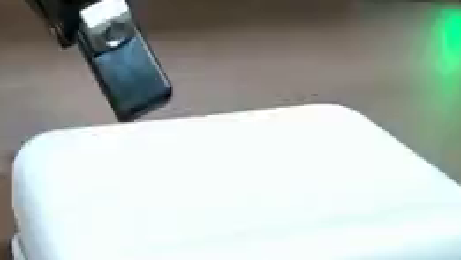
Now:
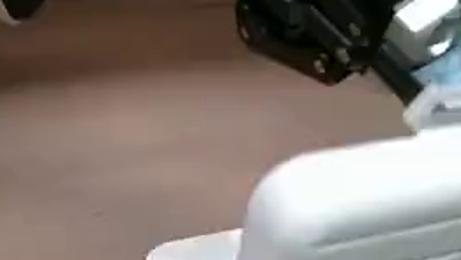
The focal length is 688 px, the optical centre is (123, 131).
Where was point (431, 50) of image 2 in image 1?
moved
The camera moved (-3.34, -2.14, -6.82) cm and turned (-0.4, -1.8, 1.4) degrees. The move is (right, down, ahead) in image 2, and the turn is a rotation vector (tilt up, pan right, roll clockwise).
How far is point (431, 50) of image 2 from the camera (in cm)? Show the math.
Match in image 1: it moved, so can't triangulate
Depth by eye: about 20.8 cm
